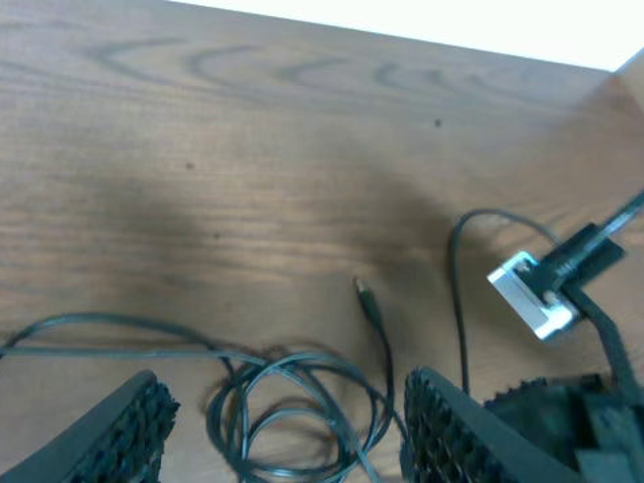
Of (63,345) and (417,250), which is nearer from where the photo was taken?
(63,345)

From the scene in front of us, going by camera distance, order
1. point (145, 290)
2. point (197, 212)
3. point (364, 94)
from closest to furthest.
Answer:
point (145, 290) < point (197, 212) < point (364, 94)

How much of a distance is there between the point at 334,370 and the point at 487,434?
0.972ft

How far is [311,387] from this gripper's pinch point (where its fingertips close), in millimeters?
252

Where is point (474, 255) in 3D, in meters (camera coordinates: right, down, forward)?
(0.161, 0.015, 0.479)

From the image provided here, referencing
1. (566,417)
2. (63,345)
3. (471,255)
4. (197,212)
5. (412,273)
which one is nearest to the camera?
(566,417)

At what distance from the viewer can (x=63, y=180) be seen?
33.3 centimetres

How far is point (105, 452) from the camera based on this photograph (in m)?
0.063

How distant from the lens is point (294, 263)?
15.12 inches

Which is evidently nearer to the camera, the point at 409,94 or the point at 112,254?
the point at 112,254

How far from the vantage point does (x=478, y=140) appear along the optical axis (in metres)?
0.586

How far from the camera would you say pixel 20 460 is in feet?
0.791

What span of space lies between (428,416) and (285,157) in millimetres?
379

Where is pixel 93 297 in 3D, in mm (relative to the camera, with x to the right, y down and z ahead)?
(-166, 40, 301)

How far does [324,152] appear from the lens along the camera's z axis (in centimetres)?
46.4

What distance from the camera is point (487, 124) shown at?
24.20 inches

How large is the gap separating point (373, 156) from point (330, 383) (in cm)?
25.9

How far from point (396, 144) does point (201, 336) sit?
0.323 m

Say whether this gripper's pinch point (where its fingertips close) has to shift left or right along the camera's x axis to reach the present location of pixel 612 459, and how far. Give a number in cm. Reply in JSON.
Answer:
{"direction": "right", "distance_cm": 11.3}

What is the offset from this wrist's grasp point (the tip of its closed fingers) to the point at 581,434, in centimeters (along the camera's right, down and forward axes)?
(11.1, 4.2, 8.4)

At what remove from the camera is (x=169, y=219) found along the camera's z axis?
355 mm

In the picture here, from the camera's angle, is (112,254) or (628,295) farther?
(628,295)

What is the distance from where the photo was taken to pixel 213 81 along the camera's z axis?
1.481 ft

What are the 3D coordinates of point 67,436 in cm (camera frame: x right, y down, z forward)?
(-3.8, 3.0, 6.2)

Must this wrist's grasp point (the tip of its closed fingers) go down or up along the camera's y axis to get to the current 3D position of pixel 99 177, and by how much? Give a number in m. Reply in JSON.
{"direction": "up", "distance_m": 0.087}

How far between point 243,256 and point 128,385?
0.946 feet

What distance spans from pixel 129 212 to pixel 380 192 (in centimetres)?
25.3
